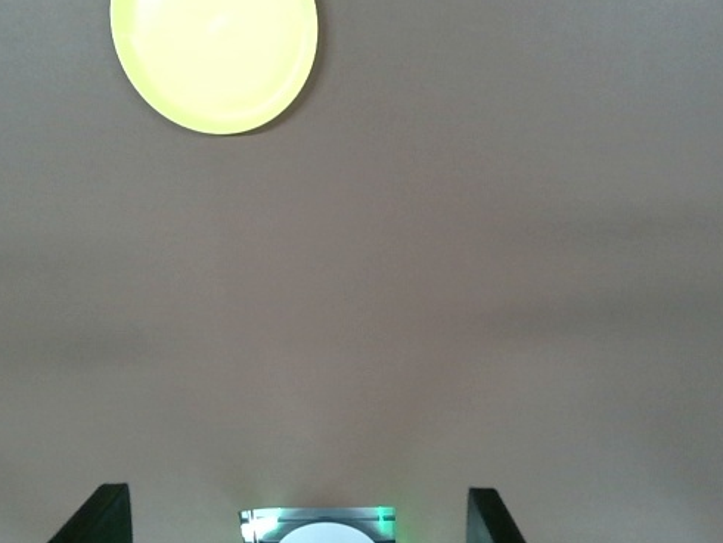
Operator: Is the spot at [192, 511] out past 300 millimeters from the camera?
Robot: yes
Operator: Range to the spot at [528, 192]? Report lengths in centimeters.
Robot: approx. 58.4 centimeters
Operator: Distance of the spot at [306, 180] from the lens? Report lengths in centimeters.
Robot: approx. 57.7 centimeters
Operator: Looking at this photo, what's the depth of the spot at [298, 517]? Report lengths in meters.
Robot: approx. 0.718 meters
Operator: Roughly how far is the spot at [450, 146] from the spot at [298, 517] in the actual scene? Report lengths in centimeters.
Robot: approx. 49.2 centimeters
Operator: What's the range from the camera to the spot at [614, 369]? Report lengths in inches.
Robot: approx. 25.6 inches
